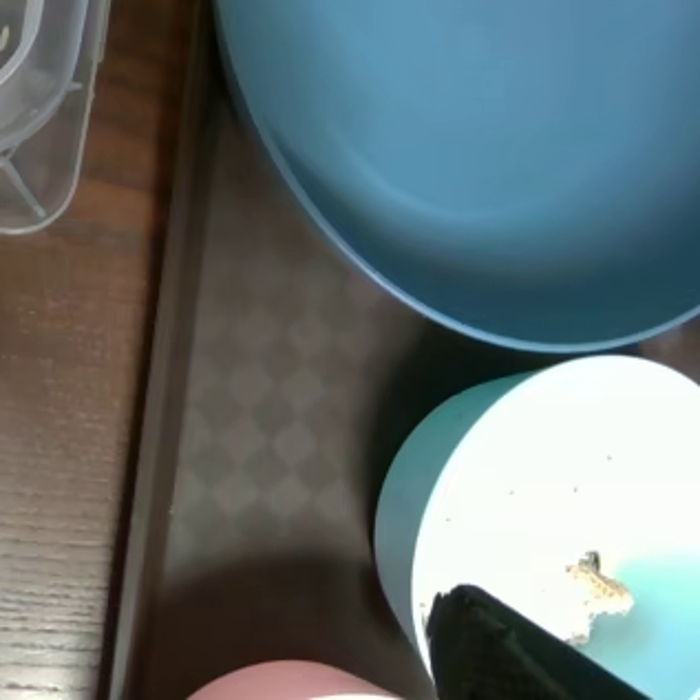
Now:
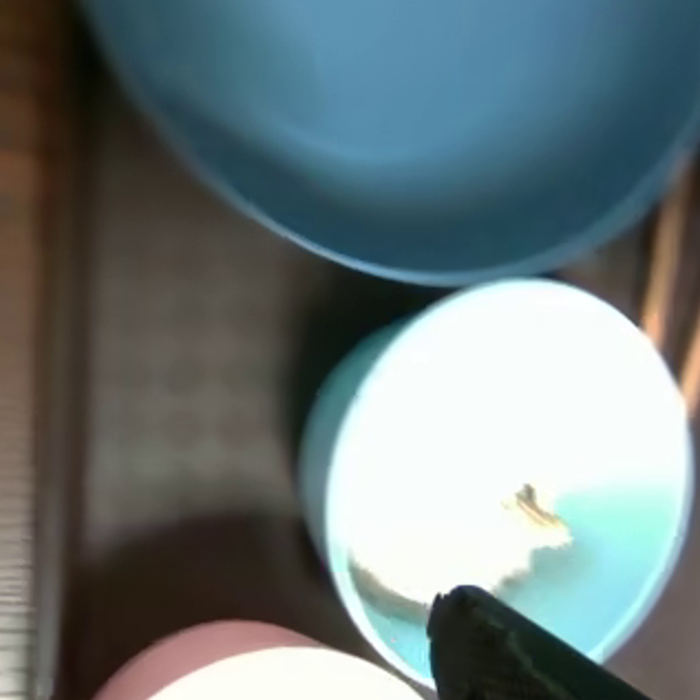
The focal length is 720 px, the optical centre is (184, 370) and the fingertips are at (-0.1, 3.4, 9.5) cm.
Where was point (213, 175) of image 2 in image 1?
[319, 219]
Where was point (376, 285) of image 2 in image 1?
[466, 346]
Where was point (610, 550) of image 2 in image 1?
[674, 622]
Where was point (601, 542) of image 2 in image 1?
[666, 612]
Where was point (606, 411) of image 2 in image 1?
[682, 484]
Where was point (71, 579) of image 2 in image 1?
[146, 606]
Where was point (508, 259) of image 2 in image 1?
[602, 331]
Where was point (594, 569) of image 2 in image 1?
[657, 642]
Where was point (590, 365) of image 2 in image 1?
[671, 439]
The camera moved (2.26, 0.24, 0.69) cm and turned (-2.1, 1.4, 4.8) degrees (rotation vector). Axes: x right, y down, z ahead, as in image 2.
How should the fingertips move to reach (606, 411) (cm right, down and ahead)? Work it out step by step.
Same point in image 1: (682, 484)
Lens distortion: small
Corrected for the turn = (682, 484) rotated by (2.1, -1.4, -4.8) degrees = (661, 415)
Parallax in x = 661 - 606 = 55 px
Pixels from centre = 661 - 184 = 477 px
Depth = (focal length * move right - pixels from centre * move ahead) / parallax = (720 * 2.26 - 477 * 0.69) / 55 = (1627.2 - 329.13) / 55 = 1298.07 / 55 = 23.6 cm
Right of the camera ≈ 14.0 cm
Down from the camera ≈ 1.4 cm
Offset = (right, down, depth) - fingertips = (14.0, 1.4, 23.6) - (-0.1, 3.4, 9.5) = (14.1, -2.0, 14.1) cm
Would closing now pinch that exact spot? no
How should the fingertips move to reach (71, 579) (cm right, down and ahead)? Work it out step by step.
Same point in image 1: (146, 606)
Lens distortion: small
Corrected for the turn = (146, 606) rotated by (2.1, -1.4, -4.8) degrees = (147, 580)
Parallax in x = 147 - 71 = 76 px
Pixels from centre = 147 - 184 = -37 px
Depth = (focal length * move right - pixels from centre * move ahead) / parallax = (720 * 2.26 - (-37) * 0.69) / 76 = (1627.2 - (-25.53)) / 76 = 1652.73 / 76 = 21.7 cm
Right of the camera = (x - centre x) * depth / focal length = (71 - 184) * 21.7 / 720 = -3.4 cm
Down from the camera = (y - centre y) * depth / focal length = (579 - 370) * 21.7 / 720 = 6.3 cm
Offset = (right, down, depth) - fingertips = (-3.4, 6.3, 21.7) - (-0.1, 3.4, 9.5) = (-3.3, 2.9, 12.2) cm
Would closing now pinch that exact spot? no
